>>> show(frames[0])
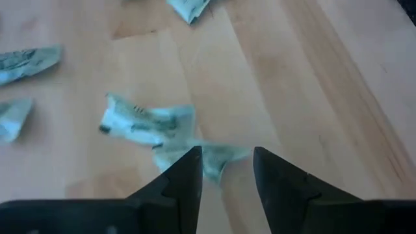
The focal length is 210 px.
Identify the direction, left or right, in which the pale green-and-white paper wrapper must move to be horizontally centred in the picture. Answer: right
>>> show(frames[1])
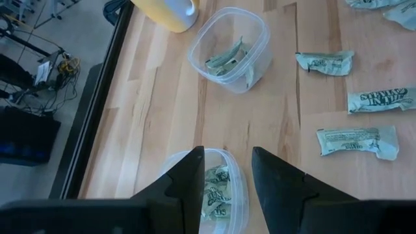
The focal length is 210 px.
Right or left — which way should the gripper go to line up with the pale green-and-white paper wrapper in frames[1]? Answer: right
